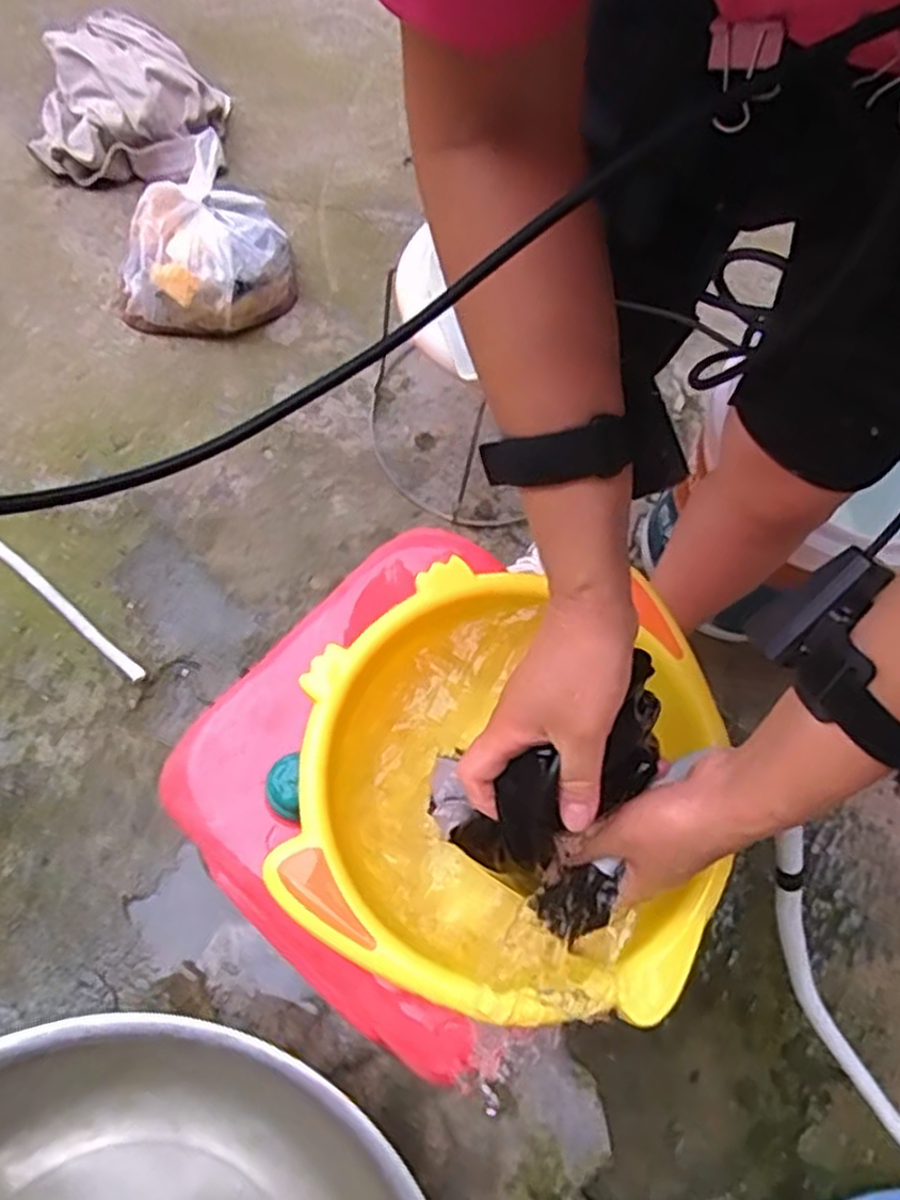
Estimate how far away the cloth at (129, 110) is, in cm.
131.7
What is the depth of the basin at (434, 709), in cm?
48.6
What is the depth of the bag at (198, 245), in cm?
121.0
